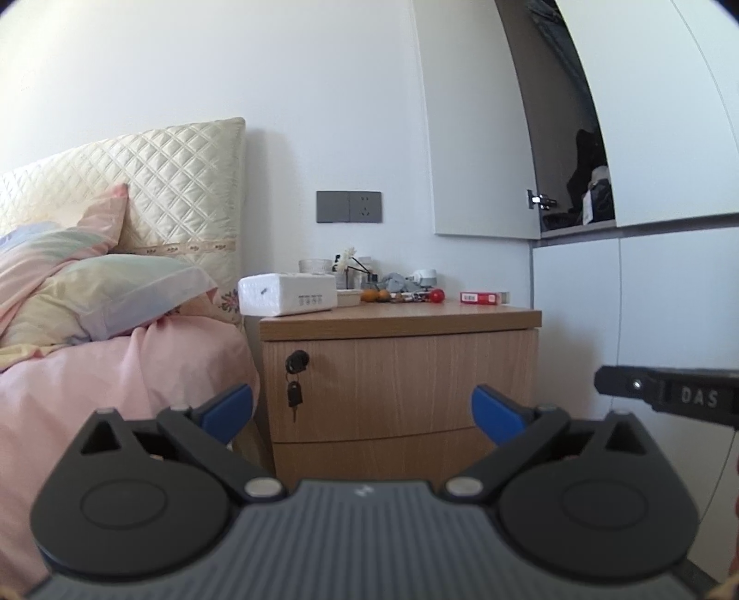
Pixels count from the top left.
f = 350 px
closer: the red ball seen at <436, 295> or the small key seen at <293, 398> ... the small key
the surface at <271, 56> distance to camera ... 31.6 inches
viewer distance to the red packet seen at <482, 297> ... 24.6 inches
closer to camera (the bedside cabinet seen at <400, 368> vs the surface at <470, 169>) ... the bedside cabinet seen at <400, 368>
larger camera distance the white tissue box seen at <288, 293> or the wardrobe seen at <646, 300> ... the wardrobe
